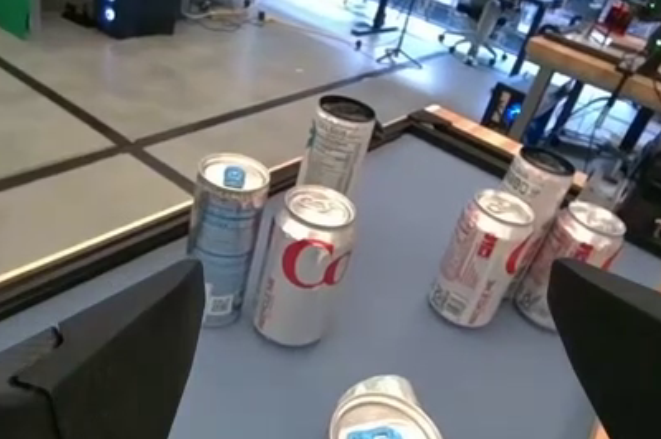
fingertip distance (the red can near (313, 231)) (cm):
27.7
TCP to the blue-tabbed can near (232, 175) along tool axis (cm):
27.9
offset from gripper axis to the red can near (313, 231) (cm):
left 2.2; down 10.4
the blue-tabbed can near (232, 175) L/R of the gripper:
left
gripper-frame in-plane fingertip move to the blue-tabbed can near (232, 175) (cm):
left 8.2; down 6.9
